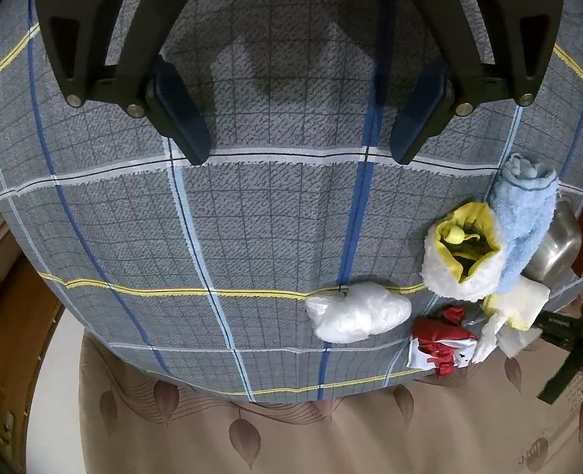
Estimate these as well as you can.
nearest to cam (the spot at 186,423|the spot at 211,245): spot at 211,245
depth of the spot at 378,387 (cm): 33.2
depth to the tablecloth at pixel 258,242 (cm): 15.3
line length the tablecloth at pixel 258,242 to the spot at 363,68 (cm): 11.3
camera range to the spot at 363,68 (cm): 8.7
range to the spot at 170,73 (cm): 6.2
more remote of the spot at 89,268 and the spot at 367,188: spot at 89,268
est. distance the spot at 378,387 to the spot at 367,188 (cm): 35.2
